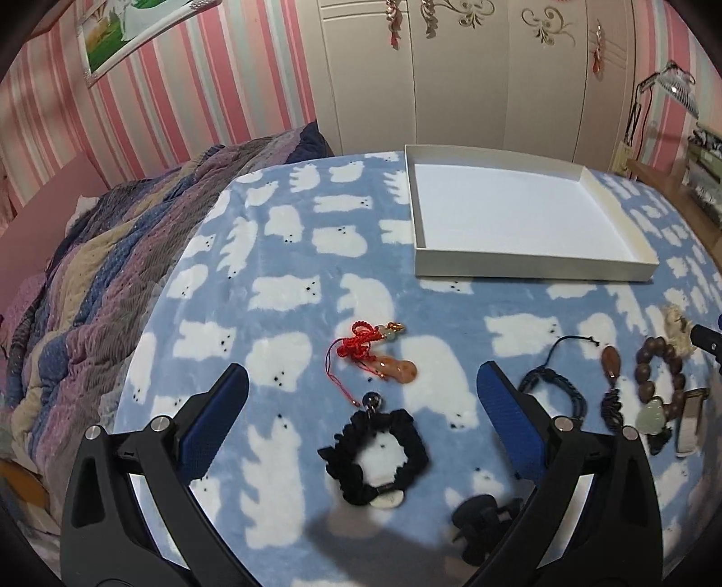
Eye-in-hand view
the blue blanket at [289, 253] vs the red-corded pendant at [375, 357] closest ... the red-corded pendant
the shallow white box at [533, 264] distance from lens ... 22.4 cm
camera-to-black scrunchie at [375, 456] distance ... 16.2 cm
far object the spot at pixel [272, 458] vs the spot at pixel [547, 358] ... the spot at pixel [547, 358]
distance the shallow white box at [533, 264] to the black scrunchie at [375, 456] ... 21.2 cm
